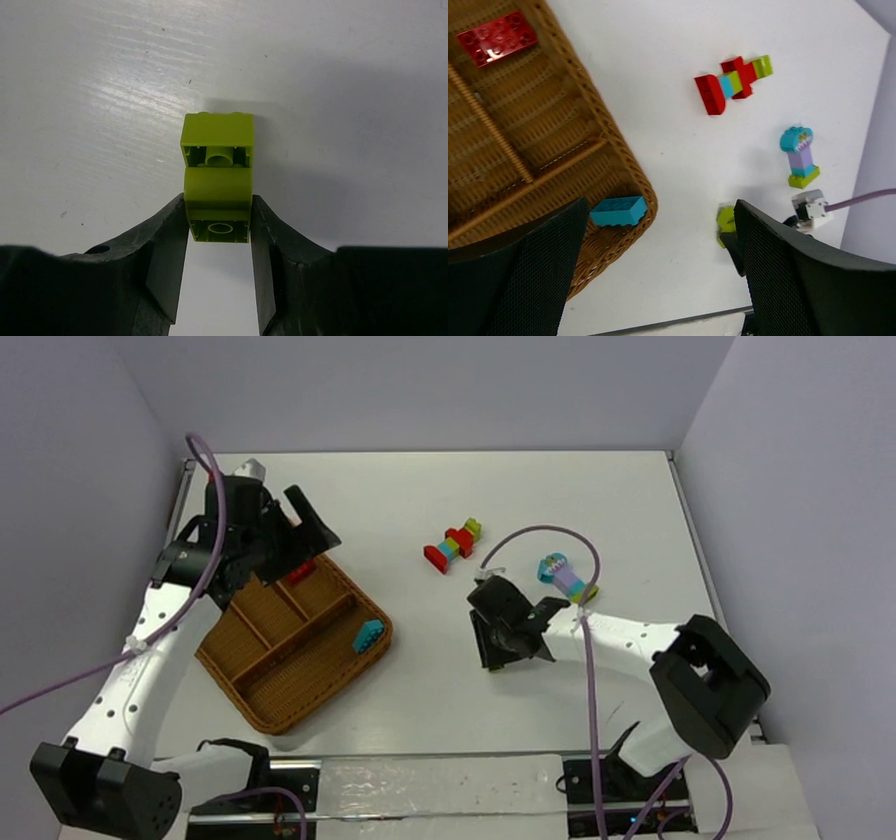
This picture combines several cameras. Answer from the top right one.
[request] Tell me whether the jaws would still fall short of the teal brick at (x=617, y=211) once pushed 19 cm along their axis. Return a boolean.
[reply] false
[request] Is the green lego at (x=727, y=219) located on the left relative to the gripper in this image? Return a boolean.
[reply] false
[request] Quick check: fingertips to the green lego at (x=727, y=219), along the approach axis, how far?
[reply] Approx. 15.7 cm.
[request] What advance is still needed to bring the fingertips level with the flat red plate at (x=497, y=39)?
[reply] About 18.4 cm.
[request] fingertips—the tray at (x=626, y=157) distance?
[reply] 17.8 cm.
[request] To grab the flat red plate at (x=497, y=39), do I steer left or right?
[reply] That's left.
